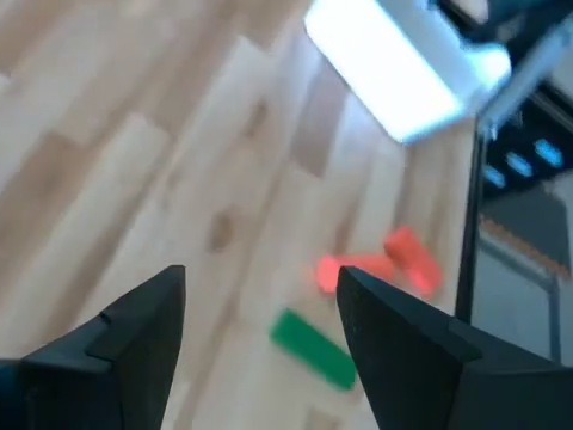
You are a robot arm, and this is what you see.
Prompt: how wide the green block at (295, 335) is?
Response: Approx. 2.6 cm

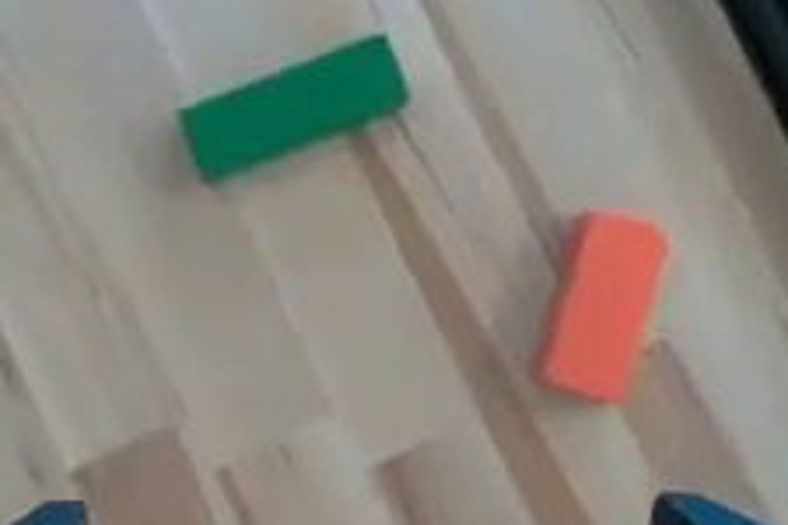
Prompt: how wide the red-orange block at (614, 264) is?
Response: Approx. 3.1 cm

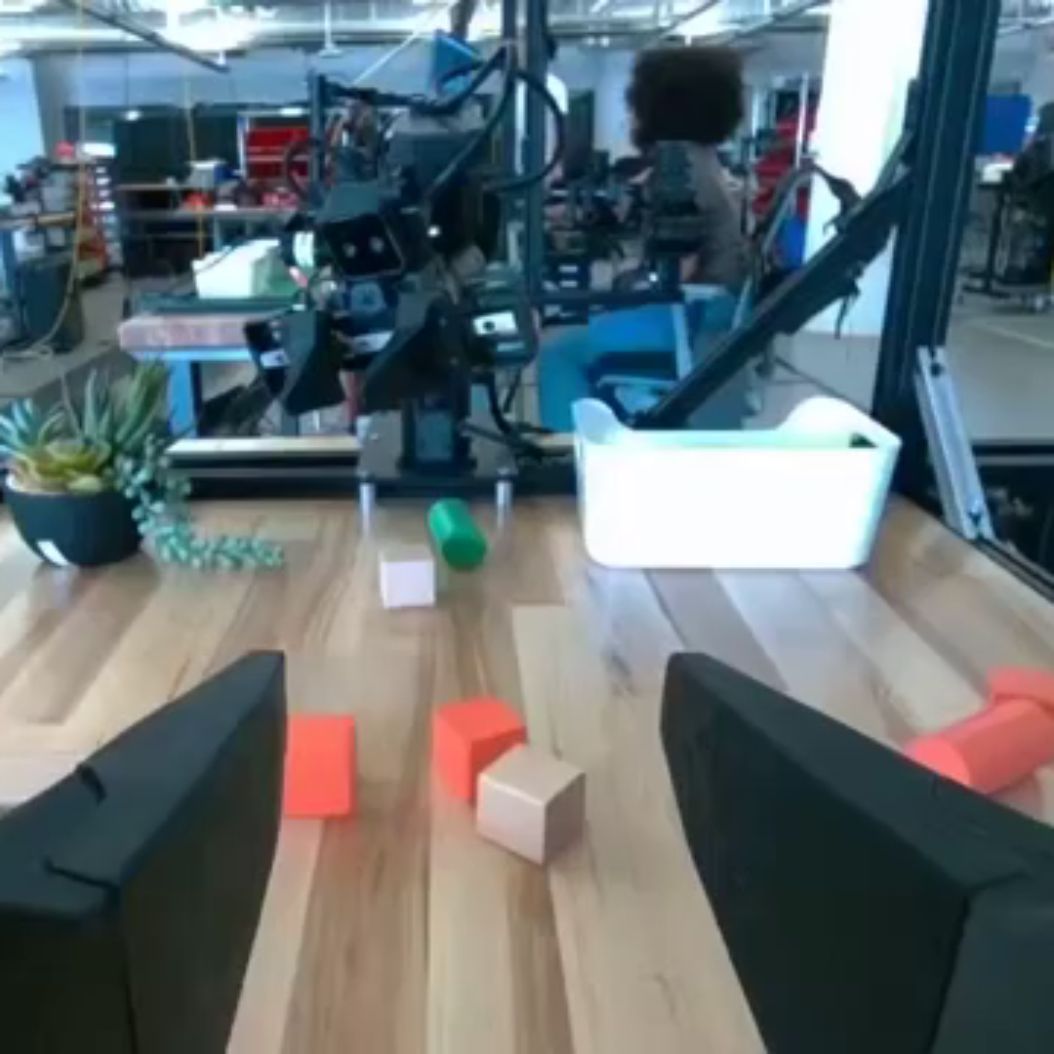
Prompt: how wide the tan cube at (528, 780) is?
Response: Approx. 4.2 cm

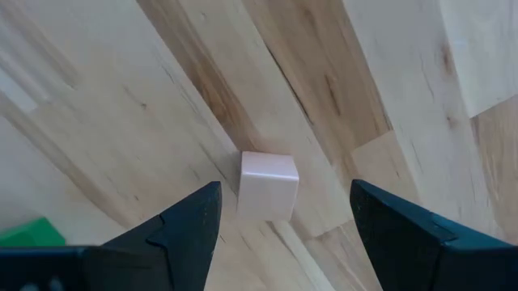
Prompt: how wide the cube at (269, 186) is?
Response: Approx. 3.0 cm

